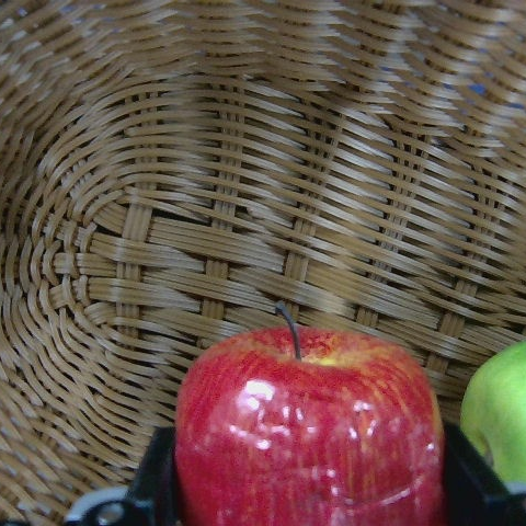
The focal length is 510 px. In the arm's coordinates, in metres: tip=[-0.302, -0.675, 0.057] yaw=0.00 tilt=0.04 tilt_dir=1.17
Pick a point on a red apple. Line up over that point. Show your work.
Red apple: at (309, 433)
Where the gripper would land: (306, 449)
Gap right in the image ≈ -0.003 m
Gap up in the image ≈ 0.023 m
Image right, in the arm's axes = (cos(yaw), sin(yaw)) = (cos(0.00), sin(0.00)) = (1.000, 0.000)
Image up, in the arm's axes = (-sin(yaw), cos(yaw)) = (0.000, 1.000)
Move = gap right * image right + gap up * image up = -0.003 * (1.000, 0.000) + 0.023 * (0.000, 1.000) = (-0.003, 0.023) m
New position = tip + move = (-0.302, -0.675) + (-0.003, 0.023) = (-0.305, -0.652) m
Distance to move = sqrt((-0.003)^2 + 0.023^2) = 0.023 m
Lined up to begin with (within 0.02 m)? 0.023 >= 0.02, so no
